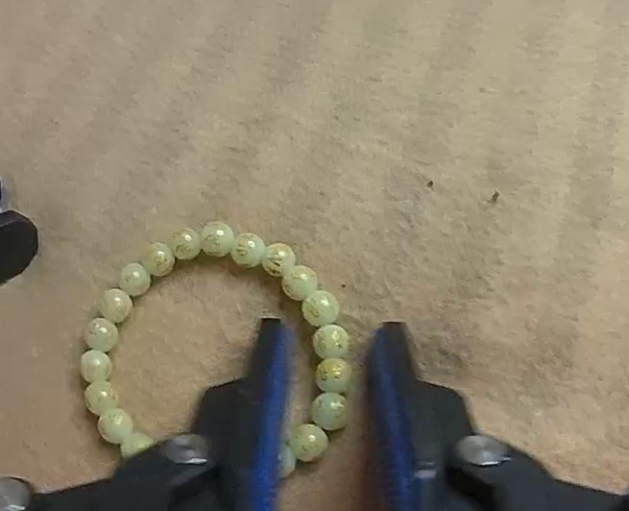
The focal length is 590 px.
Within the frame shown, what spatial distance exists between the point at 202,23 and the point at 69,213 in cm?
6.8

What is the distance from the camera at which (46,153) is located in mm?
153

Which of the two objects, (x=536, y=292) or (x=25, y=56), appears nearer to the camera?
(x=536, y=292)

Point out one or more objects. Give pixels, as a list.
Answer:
- green bead bracelet (211, 341)

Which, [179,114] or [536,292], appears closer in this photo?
[536,292]

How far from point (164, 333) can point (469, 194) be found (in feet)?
0.251

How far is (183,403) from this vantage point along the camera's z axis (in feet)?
0.407

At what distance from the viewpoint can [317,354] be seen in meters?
0.123

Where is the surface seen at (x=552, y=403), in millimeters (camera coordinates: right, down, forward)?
(49, 32, 115)

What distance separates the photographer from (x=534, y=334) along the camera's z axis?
0.120 meters

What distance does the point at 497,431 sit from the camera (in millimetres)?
114

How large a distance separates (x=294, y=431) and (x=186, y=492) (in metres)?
0.047

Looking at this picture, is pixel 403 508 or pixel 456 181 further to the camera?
pixel 456 181

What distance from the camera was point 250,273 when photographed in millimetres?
133

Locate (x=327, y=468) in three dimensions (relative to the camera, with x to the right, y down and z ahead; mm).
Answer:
(3, 44, 116)

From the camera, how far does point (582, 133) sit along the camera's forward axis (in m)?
0.136

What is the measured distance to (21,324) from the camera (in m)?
0.135

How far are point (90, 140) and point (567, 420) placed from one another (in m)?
0.138
